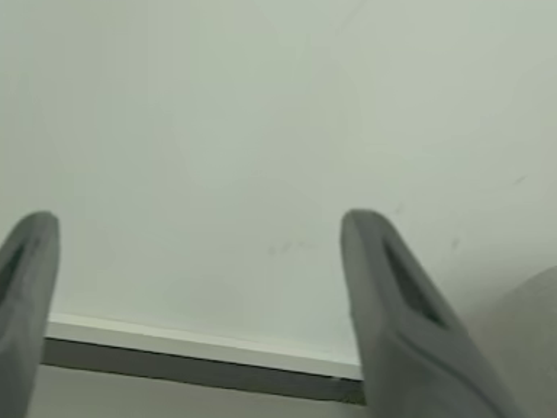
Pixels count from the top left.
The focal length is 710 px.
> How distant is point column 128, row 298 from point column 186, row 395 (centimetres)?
14.2 centimetres
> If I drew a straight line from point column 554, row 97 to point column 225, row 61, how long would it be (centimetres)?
34.0 centimetres
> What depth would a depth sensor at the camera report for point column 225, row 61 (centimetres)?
60.1 centimetres
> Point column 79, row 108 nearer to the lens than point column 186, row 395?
yes
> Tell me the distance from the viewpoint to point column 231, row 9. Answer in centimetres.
57.9 centimetres
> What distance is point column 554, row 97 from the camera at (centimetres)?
72.8 centimetres
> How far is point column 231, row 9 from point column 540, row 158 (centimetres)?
37.5 centimetres
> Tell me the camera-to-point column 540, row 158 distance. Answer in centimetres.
76.4 centimetres
